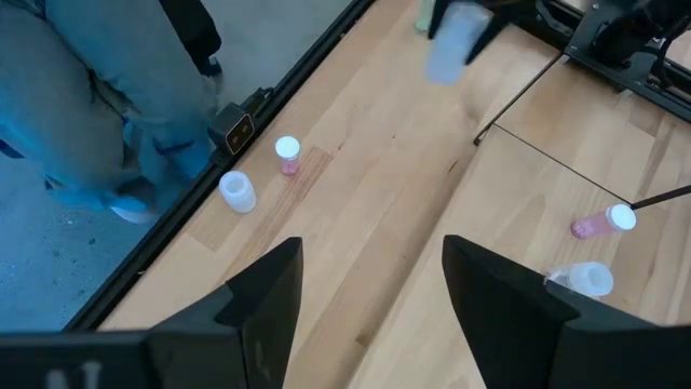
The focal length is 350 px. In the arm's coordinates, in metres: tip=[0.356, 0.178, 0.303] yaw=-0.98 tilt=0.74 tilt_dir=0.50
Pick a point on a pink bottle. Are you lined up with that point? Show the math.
Pink bottle: at (612, 220)
Spot straight below the gripper: (329, 311)
Error right in the picture ≈ 0.283 m
Error up in the picture ≈ 0.082 m
Picture right, in the arm's axes = (cos(yaw), sin(yaw)) = (cos(-0.98), sin(-0.98)) = (0.557, -0.830)
Picture up, in the arm's axes = (-sin(yaw), cos(yaw)) = (0.830, 0.557)
Move = error right * picture right + error up * picture up = 0.283 * (0.557, -0.830) + 0.082 * (0.830, 0.557) = (0.226, -0.189) m
Goal = tip + move = (0.356, 0.178) + (0.226, -0.189) = (0.582, -0.011) m
Distance to move = sqrt(0.226^2 + (-0.189)^2) = 0.295 m
Lined up (within 0.02 m)? 0.295 >= 0.02, so no
